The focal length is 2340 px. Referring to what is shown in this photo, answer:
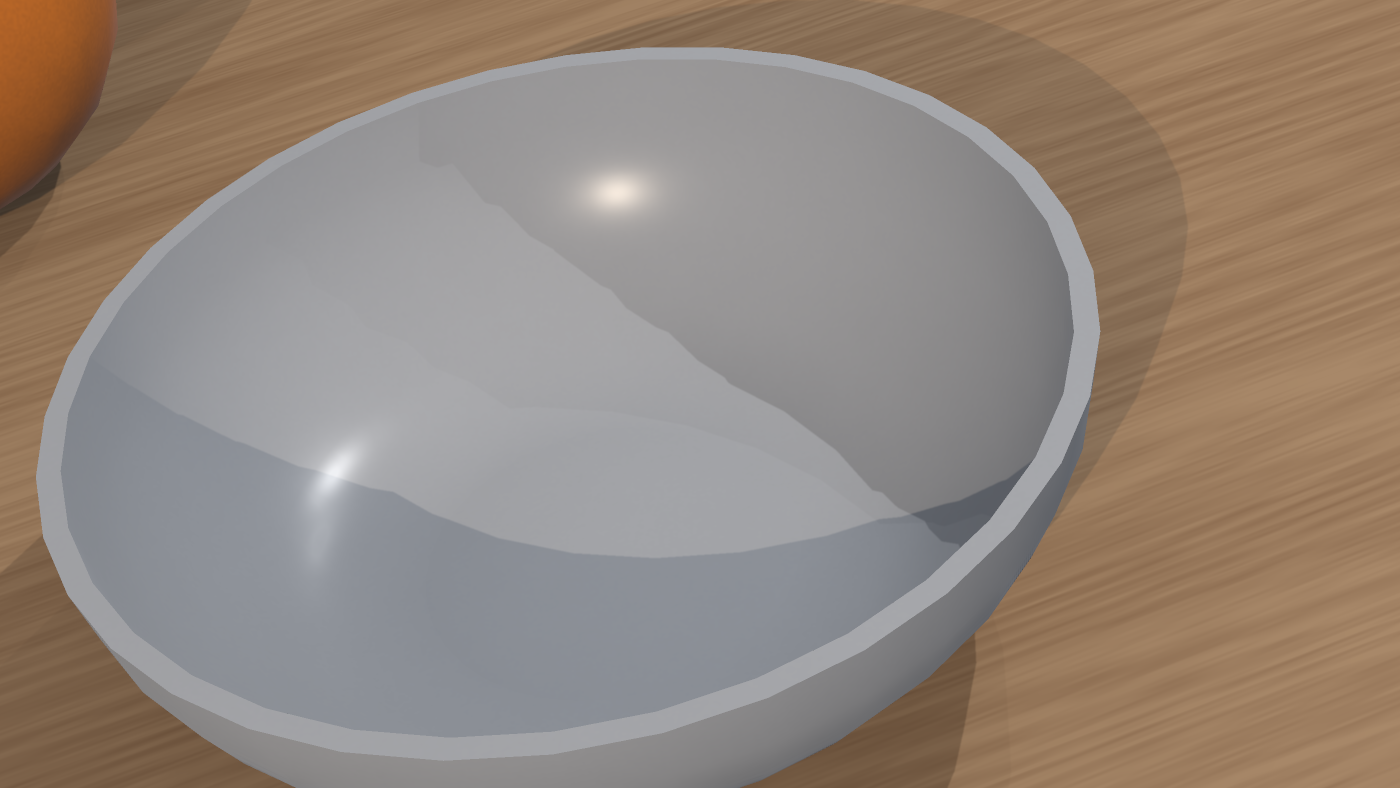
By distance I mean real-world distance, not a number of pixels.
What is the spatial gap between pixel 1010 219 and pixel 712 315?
2.05 inches

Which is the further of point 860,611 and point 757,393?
point 757,393

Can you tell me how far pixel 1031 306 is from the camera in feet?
0.965

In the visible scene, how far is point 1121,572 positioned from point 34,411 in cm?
16.6

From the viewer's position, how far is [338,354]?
0.328 meters

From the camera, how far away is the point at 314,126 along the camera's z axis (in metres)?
0.403

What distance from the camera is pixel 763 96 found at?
0.325 metres

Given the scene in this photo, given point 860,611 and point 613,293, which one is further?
point 613,293

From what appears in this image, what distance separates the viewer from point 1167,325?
330 millimetres

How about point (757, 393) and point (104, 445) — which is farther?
point (757, 393)

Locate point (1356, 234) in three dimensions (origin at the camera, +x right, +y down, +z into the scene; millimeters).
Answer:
(95, -23, 339)

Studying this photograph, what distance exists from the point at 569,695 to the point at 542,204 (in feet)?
0.264

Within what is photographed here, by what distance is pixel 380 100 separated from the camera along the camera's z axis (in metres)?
0.406

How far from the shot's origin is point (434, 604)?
1.000 ft

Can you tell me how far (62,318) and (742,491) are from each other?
0.125m

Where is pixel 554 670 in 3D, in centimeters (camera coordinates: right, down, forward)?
(-1.8, 3.5, 29.3)

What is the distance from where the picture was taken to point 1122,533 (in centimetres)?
30.1

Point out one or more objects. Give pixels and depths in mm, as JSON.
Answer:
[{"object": "bowl", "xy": [576, 425], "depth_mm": 327}]
